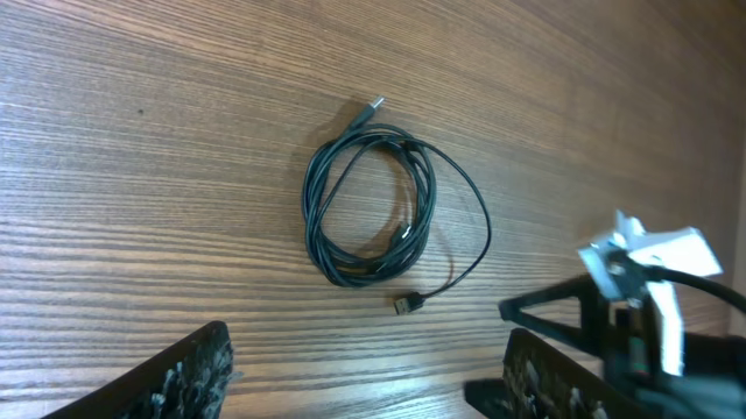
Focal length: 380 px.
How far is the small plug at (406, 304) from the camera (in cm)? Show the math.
Real span ≈ 2.7 cm
Edge pixels: (396, 309), (423, 297)
Span in the image = √((423 − 396)² + (309 − 297)²) = 30 px
Depth = focal length × real span ÷ span in the image = 380 × 2.7 ÷ 30 = 34.2 cm
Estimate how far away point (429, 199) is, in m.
0.34
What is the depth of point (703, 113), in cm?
66.2
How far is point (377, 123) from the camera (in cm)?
32.6
